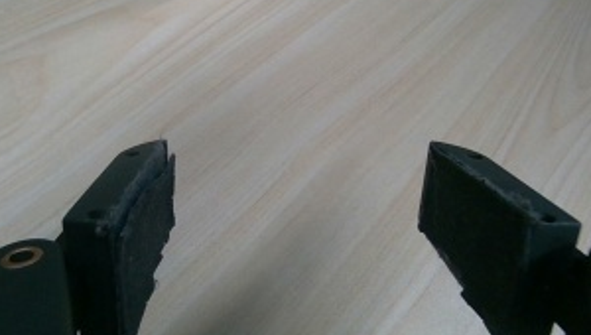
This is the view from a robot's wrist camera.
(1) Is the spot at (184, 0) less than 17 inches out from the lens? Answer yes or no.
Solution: Yes
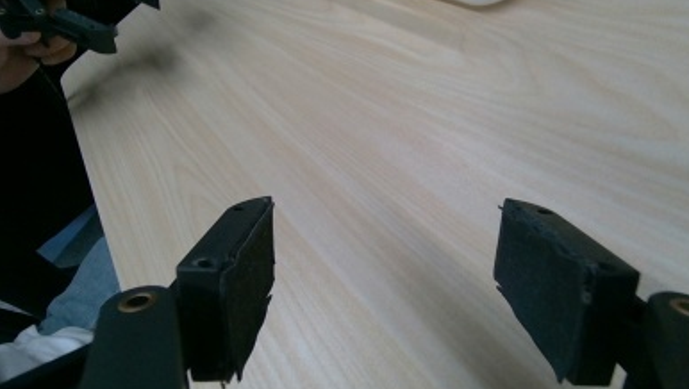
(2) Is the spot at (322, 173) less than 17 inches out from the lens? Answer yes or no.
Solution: Yes
